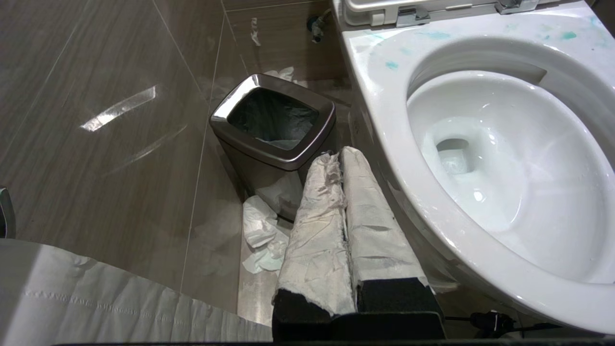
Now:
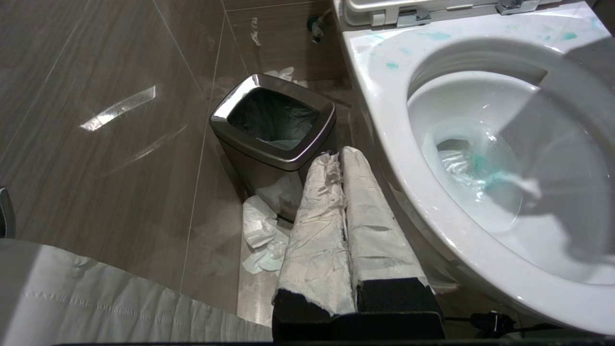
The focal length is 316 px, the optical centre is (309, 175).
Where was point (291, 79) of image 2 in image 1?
[291, 78]
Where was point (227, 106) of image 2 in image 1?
[227, 106]
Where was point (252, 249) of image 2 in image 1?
[253, 248]
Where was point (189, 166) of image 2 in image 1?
[189, 166]
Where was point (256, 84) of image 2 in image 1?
[256, 84]
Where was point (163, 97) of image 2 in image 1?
[163, 98]
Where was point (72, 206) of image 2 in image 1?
[72, 207]
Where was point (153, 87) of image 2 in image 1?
[152, 88]
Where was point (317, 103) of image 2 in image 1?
[317, 103]
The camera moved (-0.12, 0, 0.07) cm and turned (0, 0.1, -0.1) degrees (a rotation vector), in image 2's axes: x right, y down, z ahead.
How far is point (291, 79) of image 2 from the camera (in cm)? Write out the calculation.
In image 1: (291, 78)
Lens distortion: small
With the camera's turn undone = (291, 78) rotated by (0, -0.1, 0.1) degrees = (291, 78)
Parallax in y = 78 - 79 = -1 px, too small to triangulate
Depth by eye ≈ 111.6 cm
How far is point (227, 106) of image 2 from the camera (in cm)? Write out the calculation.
In image 1: (227, 106)
Lens distortion: small
With the camera's turn undone = (227, 106) rotated by (0, -0.1, 0.1) degrees = (227, 106)
Parallax in x = 227 - 227 = 0 px, too small to triangulate
Depth by eye ≈ 64.2 cm
